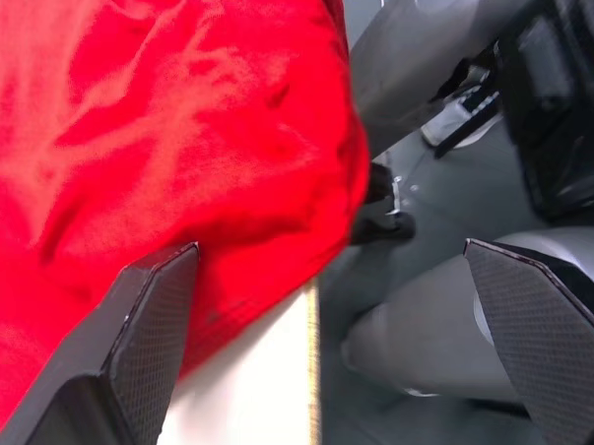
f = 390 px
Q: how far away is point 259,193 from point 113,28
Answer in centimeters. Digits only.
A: 7.8
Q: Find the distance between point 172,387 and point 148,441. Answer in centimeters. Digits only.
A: 1.3
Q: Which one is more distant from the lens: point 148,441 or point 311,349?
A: point 311,349
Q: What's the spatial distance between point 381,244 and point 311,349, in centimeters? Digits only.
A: 83.1
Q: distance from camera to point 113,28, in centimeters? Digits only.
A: 12.4
